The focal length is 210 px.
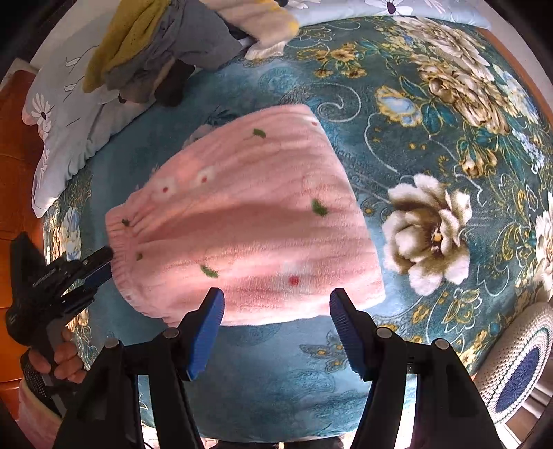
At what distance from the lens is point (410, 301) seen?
22.4 cm

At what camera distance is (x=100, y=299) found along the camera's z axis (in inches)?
13.10

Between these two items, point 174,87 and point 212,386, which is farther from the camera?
point 174,87

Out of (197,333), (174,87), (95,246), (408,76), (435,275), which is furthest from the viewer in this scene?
(95,246)

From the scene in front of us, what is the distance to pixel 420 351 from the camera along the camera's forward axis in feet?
0.206

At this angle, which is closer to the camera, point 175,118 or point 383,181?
point 383,181

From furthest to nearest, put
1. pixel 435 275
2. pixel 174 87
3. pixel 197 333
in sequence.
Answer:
pixel 174 87
pixel 435 275
pixel 197 333

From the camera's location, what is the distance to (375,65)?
0.850 ft

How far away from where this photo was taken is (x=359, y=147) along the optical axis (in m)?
0.257

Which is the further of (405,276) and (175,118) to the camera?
(175,118)

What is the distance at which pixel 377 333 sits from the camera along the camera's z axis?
7.4 cm

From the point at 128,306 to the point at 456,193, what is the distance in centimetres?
59.0

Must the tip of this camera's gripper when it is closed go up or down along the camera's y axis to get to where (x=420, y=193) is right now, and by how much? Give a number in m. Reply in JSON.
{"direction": "up", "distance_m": 0.091}

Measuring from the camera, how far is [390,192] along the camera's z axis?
243 mm

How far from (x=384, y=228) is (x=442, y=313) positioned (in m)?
0.152

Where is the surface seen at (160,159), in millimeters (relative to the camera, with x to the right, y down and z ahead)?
(-214, -138, 328)

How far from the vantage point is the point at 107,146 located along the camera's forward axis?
0.371m

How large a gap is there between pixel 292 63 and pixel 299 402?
572 mm

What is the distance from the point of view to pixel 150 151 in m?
0.336

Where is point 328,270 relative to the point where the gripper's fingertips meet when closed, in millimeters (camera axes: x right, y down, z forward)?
(43, -5, 45)

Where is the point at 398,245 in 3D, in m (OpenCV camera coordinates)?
(0.154, 0.014, 0.235)

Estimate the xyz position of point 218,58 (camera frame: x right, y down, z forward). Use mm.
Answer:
(-113, -342, 293)

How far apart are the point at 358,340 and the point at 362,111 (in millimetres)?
310

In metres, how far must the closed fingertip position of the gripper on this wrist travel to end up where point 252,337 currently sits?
0.176

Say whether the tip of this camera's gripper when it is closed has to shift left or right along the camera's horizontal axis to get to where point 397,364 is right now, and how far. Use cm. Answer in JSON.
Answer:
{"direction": "right", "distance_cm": 4.2}

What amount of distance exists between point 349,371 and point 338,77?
0.457 metres

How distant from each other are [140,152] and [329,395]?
54.8 cm
